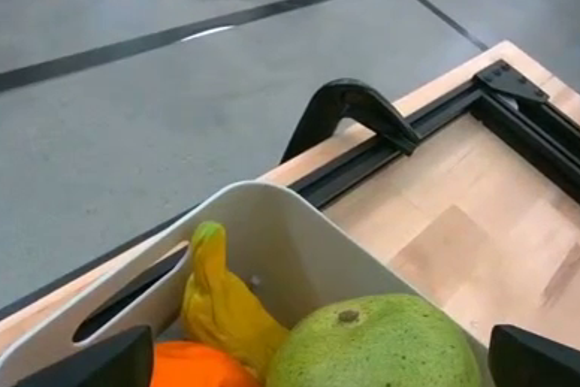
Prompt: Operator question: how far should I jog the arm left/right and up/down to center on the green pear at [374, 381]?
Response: Right 0.7 in / down 1.1 in.

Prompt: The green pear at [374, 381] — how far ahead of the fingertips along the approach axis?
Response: Roughly 1.1 in.

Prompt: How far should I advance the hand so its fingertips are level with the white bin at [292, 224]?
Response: Roughly 4.1 in.

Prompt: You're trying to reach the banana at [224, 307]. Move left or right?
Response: Left.

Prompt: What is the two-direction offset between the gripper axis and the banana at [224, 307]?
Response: Left 1.3 in / down 1.2 in.

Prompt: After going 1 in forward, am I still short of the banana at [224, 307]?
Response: Yes.

